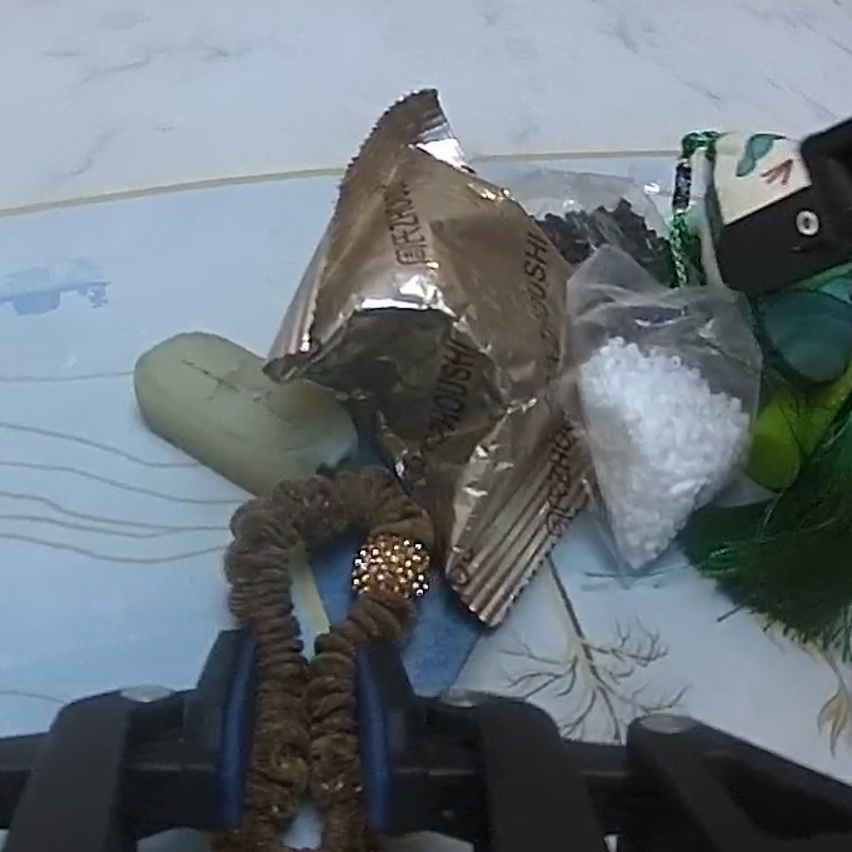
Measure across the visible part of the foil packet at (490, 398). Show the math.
Physical span ≈ 8.0 cm
Edge pixels: (334, 213), (583, 508)
Apparent span = √((583 − 334)² + (508 − 213)²) = 386 px
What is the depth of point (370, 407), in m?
0.184
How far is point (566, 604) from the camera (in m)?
0.185
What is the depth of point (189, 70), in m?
0.322
